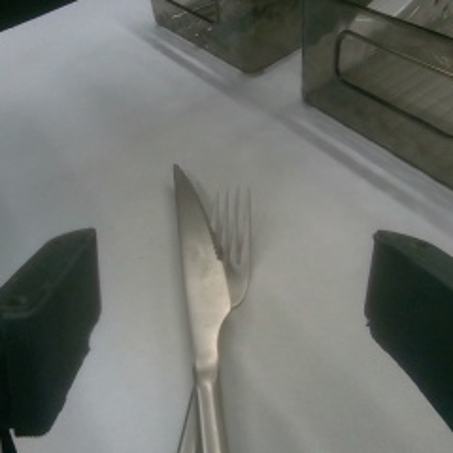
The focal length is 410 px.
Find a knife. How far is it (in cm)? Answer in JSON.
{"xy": [202, 267], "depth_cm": 19.6}
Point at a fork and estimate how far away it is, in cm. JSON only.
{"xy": [231, 214], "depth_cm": 23.4}
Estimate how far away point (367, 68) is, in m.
0.221
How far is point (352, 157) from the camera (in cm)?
24.6
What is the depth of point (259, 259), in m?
0.213
